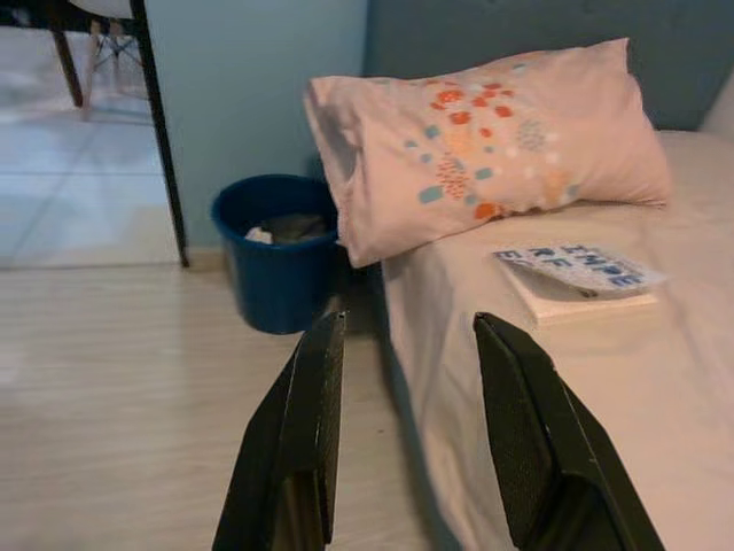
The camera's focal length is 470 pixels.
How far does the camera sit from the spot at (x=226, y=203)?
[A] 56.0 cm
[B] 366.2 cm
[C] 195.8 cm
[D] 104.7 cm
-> [D]
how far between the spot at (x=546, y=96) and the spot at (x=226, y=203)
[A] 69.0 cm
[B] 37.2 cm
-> [A]
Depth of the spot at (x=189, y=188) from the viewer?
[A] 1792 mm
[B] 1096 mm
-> [B]
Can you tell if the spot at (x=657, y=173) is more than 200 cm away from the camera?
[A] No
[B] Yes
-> [A]
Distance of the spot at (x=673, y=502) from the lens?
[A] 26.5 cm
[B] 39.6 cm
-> [B]
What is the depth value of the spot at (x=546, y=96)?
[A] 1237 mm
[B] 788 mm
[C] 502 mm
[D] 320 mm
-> [B]
